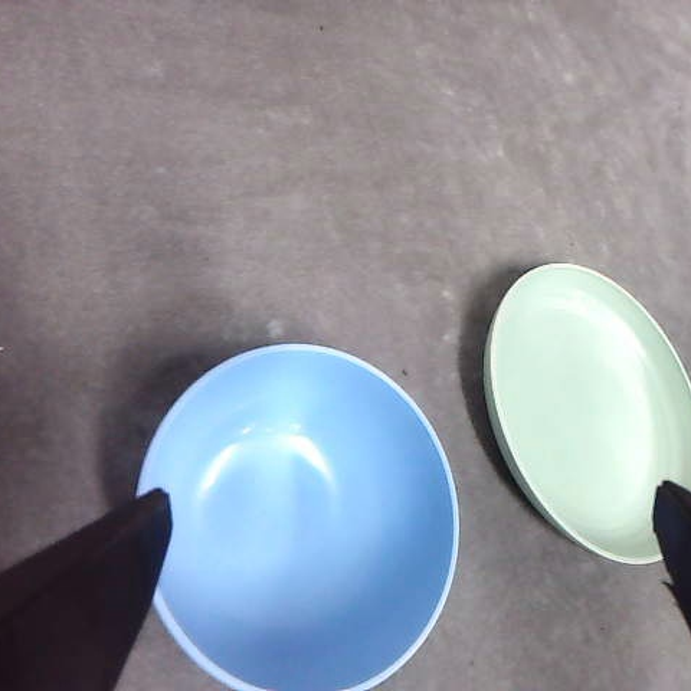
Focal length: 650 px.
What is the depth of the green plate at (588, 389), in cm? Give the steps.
Actual span ≈ 19.4 cm
Edge pixels: (528, 272), (659, 549)
Span in the image = √((659 − 528)² + (549 − 272)²) = 306 px
Depth = focal length × actual span ÷ span in the image = 650 × 19.4 ÷ 306 = 41.2 cm
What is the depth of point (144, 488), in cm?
23.0
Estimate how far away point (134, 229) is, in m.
0.316
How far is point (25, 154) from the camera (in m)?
0.299
